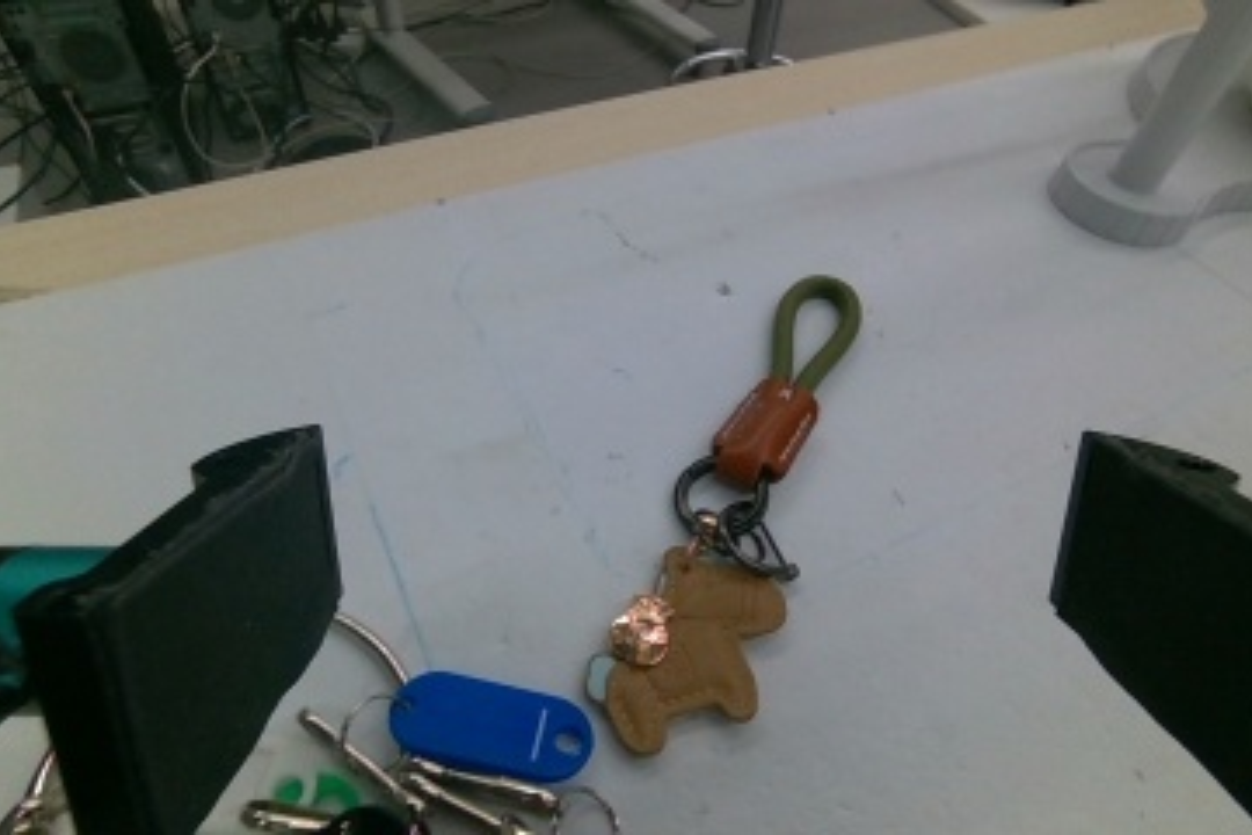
Q: If a scanner read the photo column by column starting from the right, which would it reach first: the blue tag located at (481, 725) or the keychain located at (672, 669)?
A: the keychain
Q: Slicing the image top to bottom at a point between the keychain and the blue tag located at (481, 725), would the blue tag located at (481, 725) be in the left or right half?
A: left
